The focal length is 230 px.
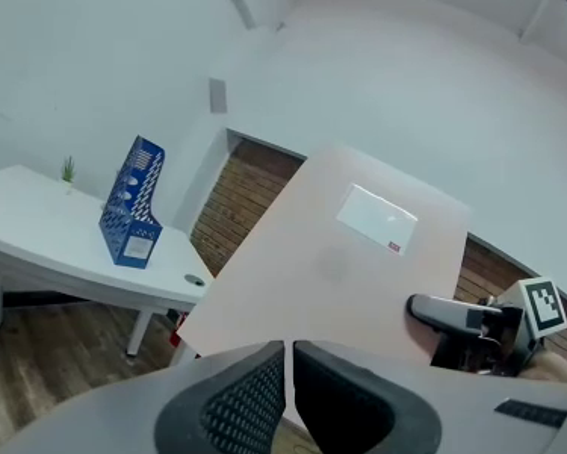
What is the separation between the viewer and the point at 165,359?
3.717 feet

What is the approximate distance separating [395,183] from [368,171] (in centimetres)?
3.9

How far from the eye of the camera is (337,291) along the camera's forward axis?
221 mm

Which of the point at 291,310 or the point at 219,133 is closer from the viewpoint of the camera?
the point at 291,310

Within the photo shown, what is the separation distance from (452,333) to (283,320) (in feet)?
0.565

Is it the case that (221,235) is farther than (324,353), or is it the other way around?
(221,235)

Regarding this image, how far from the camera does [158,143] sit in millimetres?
1149

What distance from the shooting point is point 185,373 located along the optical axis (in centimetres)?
7.1

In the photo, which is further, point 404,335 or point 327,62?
point 327,62

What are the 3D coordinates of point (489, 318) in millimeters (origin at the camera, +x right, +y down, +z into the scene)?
(208, 92, 174)

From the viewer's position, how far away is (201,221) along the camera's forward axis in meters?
1.485

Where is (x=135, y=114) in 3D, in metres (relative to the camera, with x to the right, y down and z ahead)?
(-0.747, -0.573, 0.973)

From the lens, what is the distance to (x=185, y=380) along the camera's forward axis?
0.066m

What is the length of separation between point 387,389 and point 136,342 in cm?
135.1

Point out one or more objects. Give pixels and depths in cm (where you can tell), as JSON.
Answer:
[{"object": "file holder", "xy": [130, 202]}, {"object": "folder", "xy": [330, 254], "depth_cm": 24.0}]

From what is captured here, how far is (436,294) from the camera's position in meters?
0.213

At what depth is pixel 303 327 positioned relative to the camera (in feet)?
0.685

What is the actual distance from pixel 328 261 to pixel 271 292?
0.226ft
